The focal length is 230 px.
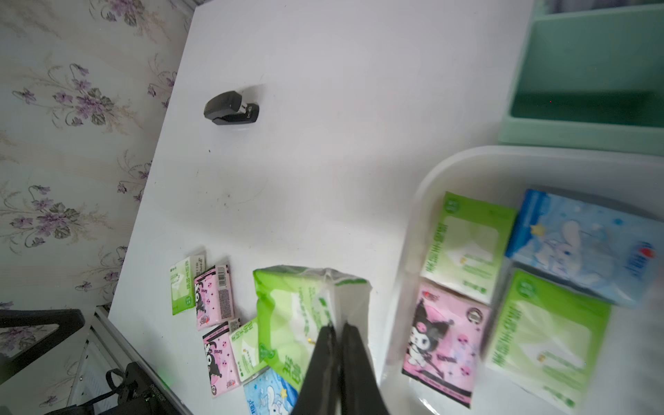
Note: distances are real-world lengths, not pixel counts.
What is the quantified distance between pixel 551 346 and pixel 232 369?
31.1 centimetres

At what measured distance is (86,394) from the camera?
0.479 m

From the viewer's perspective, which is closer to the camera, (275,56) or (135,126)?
(275,56)

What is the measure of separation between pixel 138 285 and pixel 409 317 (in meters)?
0.530

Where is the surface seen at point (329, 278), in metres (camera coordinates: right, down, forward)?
(-0.001, 0.029, 0.101)

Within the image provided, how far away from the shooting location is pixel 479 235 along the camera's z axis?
0.182 m

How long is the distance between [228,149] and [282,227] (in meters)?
0.180

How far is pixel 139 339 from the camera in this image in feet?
1.407

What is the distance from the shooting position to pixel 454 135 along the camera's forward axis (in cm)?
23.3

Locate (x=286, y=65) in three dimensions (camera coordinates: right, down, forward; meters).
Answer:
(-0.070, -0.206, 0.364)

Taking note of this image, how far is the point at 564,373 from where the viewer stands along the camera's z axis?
14.8 cm

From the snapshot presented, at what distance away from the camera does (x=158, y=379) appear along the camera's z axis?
1.255 feet

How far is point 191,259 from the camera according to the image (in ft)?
1.185

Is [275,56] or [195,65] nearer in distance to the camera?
[275,56]

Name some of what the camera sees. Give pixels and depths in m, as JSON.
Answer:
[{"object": "green pack", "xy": [287, 313], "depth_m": 0.114}, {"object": "box", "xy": [424, 187], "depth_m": 0.180}]

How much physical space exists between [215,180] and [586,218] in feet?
1.460

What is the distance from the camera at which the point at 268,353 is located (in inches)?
4.87

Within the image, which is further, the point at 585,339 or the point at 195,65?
the point at 195,65
